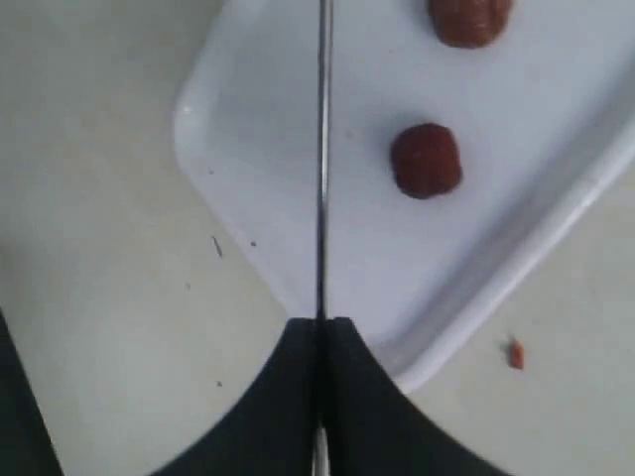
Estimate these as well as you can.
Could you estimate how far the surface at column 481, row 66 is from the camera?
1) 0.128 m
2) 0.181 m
2)
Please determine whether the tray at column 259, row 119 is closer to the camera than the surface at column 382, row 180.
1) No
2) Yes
1)
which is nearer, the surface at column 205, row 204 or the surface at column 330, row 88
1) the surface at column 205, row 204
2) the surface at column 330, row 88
2)
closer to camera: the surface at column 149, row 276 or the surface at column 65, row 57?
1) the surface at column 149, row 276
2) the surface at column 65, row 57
1)
